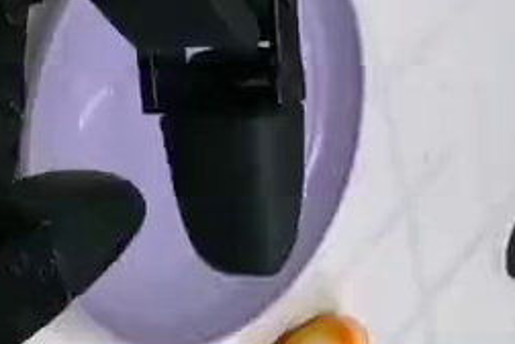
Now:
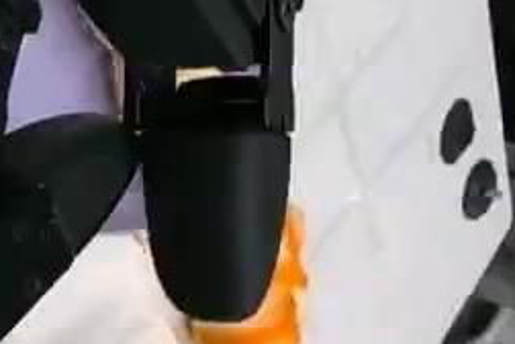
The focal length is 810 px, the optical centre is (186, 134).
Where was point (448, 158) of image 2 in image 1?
[514, 272]
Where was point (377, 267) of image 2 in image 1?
out of view
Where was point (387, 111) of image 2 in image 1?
[454, 222]
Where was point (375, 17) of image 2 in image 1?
[446, 124]
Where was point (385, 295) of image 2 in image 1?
out of view
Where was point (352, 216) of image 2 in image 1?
[413, 332]
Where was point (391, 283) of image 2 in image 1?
out of view
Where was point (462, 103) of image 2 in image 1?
out of view
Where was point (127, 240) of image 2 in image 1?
out of view
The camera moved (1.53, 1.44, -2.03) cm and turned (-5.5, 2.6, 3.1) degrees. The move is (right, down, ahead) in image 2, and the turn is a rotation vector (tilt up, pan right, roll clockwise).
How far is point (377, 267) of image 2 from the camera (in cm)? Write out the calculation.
Match in image 1: out of view, so can't triangulate
Estimated depth ~ 62.4 cm
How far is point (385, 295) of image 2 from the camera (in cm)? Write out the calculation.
Match in image 1: out of view, so can't triangulate
Estimated depth ~ 64.4 cm
